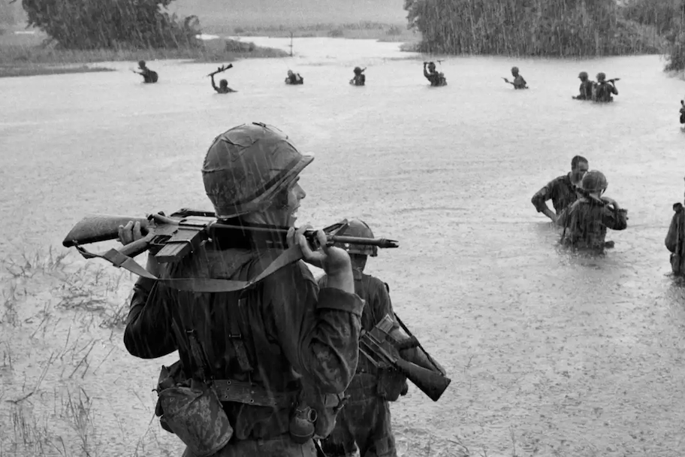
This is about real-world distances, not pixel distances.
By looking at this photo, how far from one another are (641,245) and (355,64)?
27536mm

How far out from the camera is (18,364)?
18.9 ft

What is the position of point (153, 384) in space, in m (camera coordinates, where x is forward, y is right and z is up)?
(5.37, -1.15, -0.95)

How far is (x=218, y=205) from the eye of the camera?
2517 mm

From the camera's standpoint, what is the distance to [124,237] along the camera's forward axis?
252 centimetres

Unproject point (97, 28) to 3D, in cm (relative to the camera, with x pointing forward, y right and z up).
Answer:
(4496, -1264, 1034)

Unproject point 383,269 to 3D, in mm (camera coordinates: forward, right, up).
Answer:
(7704, 367, -365)

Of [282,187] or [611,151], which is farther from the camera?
[611,151]

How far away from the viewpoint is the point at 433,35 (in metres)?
46.2

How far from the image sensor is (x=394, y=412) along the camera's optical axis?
16.1 ft

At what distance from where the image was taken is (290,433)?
2.47 metres

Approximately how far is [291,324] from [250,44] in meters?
41.1

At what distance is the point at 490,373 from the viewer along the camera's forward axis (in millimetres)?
5475

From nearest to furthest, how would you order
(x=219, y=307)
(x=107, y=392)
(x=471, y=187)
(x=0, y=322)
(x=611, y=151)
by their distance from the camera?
1. (x=219, y=307)
2. (x=107, y=392)
3. (x=0, y=322)
4. (x=471, y=187)
5. (x=611, y=151)

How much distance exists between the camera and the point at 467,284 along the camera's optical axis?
23.8 ft

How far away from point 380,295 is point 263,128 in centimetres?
145

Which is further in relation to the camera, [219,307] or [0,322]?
[0,322]

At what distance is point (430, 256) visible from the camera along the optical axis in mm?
8079

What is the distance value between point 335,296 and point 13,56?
37.2m

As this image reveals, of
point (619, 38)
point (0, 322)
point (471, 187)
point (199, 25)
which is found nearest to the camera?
point (0, 322)

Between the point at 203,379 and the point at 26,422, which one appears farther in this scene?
the point at 26,422

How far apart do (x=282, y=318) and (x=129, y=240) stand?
0.52m

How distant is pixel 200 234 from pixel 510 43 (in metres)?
40.5
